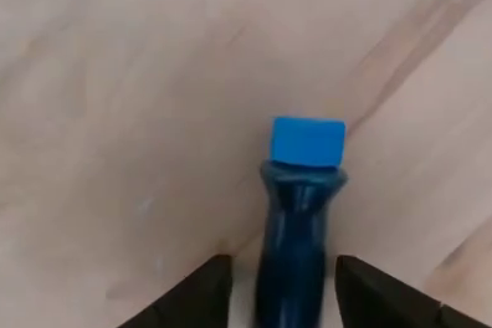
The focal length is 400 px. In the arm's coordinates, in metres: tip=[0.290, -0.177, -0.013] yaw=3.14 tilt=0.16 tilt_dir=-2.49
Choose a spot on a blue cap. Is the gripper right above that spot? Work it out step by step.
Blue cap: pixel (307, 142)
Where the gripper would land: (285, 276)
Gap right in the picture ≈ -0.001 m
Gap up in the picture ≈ 0.038 m
Picture right, in the arm's axes = (cos(yaw), sin(yaw)) = (cos(3.14), sin(3.14)) = (-1.000, 0.002)
Picture up, in the arm's axes = (-sin(yaw), cos(yaw)) = (-0.002, -1.000)
Move = gap right · picture right + gap up · picture up = -0.001 · (-1.000, 0.002) + 0.038 · (-0.002, -1.000) = (0.001, -0.038) m
New position = tip + move = (0.290, -0.177) + (0.001, -0.038) = (0.291, -0.215) m
Length of the move = √(0.001² + (-0.038)²) = 0.038 m
Lined up (within 0.02 m)? 0.038 ≥ 0.02, so no
